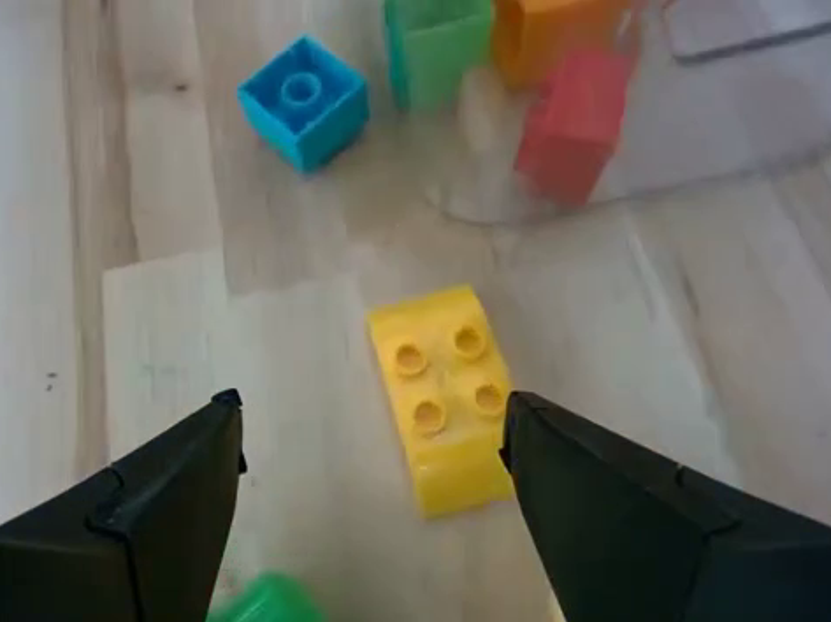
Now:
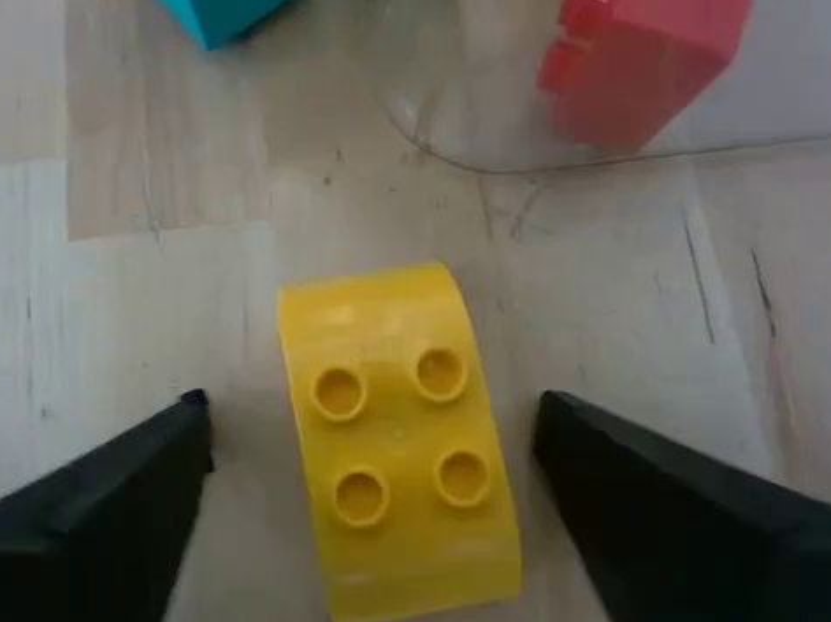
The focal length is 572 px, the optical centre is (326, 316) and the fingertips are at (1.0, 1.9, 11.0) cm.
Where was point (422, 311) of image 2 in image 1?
[456, 310]
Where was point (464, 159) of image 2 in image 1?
[475, 217]
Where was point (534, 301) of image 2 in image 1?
[531, 304]
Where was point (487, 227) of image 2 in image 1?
[495, 262]
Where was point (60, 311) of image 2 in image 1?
[229, 340]
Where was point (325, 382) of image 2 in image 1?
[401, 353]
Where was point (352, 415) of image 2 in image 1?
[419, 370]
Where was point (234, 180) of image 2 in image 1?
[327, 249]
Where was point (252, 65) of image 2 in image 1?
[331, 180]
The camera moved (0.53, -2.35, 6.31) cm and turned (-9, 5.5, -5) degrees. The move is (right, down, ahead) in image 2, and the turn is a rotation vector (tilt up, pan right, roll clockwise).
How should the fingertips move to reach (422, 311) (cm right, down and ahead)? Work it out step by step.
Match in image 1: (456, 310)
Lens distortion: small
Without the rotation = (456, 310) rotated by (9, -5.5, 5) degrees = (404, 229)
Shift in y = 229 - 311 = -82 px
Pixels from centre = 229 - 316 = -87 px
Depth = (focal length * move down - pixels from centre * move ahead) / shift = (572 * (-2.35) - (-87) * 6.31) / (-82) = (-1344.2 - (-548.97)) / (-82) = -795.23 / (-82) = 9.7 cm
Right of the camera = (x - centre x) * depth / focal length = (422 - 326) * 9.7 / 572 = 1.6 cm
Down from the camera = (y - centre y) * depth / focal length = (311 - 316) * 9.7 / 572 = -0.1 cm
Offset = (right, down, depth) - fingertips = (1.6, -0.1, 9.7) - (1.0, 1.9, 11.0) = (0.6, -2.0, -1.3) cm
Between the fingers? no
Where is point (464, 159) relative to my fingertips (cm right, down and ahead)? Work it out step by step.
Match in image 1: (475, 217)
Lens distortion: small
Without the rotation = (475, 217) rotated by (9, -5.5, 5) degrees = (434, 136)
Shift in x = 434 - 464 = -30 px
Pixels from centre = 434 - 326 = 108 px
Depth = (focal length * move right - pixels from centre * move ahead) / shift = (572 * 0.53 - 108 * 6.31) / (-30) = (303.16 - 681.48) / (-30) = -378.32 / (-30) = 12.6 cm
Right of the camera = (x - centre x) * depth / focal length = (464 - 326) * 12.6 / 572 = 3.0 cm
Down from the camera = (y - centre y) * depth / focal length = (159 - 316) * 12.6 / 572 = -3.5 cm
Offset = (right, down, depth) - fingertips = (3.0, -3.5, 12.6) - (1.0, 1.9, 11.0) = (2.0, -5.4, 1.6) cm
Between the fingers? no
